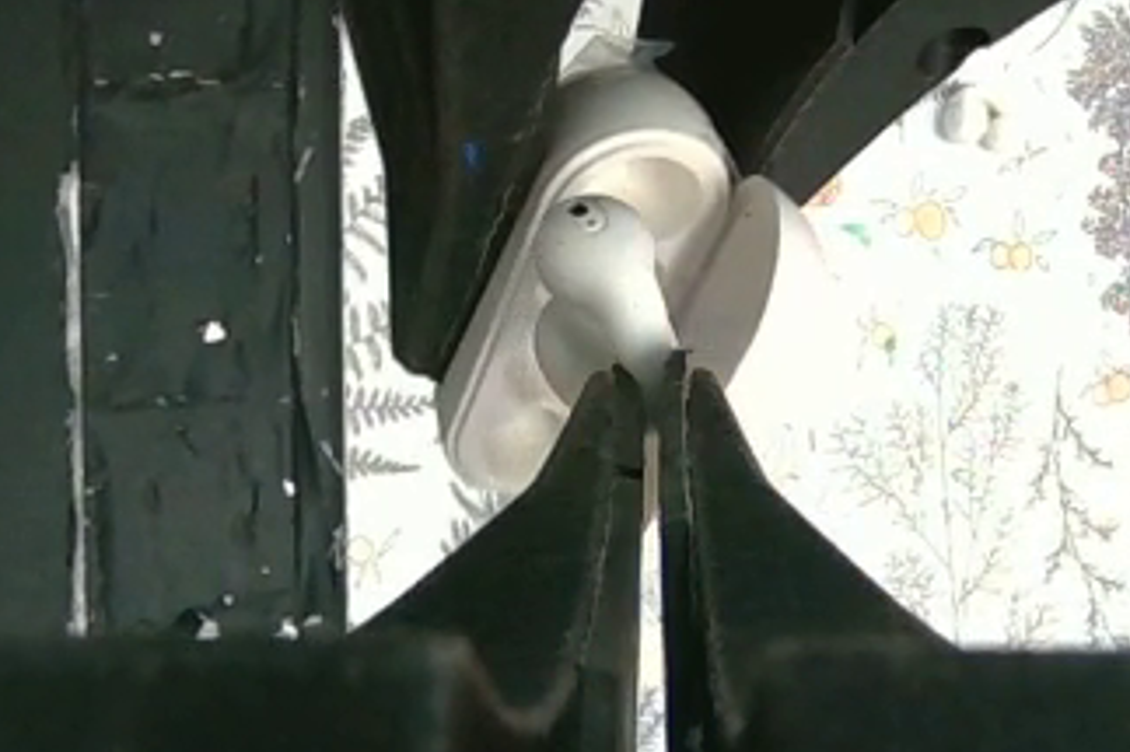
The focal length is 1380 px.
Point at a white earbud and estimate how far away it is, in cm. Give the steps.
Pixel: (592, 239)
Opposite edges: (551, 211), (674, 335)
Size in the image = √((674 - 551)² + (335 - 211)²) = 175 px
Real size ≈ 1.9 cm
Distance = focal length · real size / size in the image = 1380 · 1.9 / 175 = 15.0 cm
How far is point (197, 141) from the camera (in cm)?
41.5
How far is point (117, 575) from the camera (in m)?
0.406
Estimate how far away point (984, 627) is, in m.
0.476
